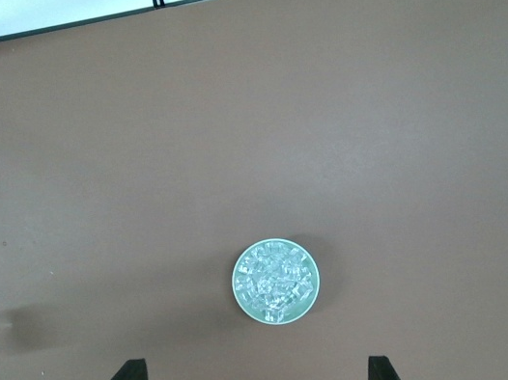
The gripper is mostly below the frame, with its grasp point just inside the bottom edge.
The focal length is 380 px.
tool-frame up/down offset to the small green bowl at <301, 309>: 11.3 cm down
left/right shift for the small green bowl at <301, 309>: 4.3 cm to the right
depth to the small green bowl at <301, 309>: 57.9 cm
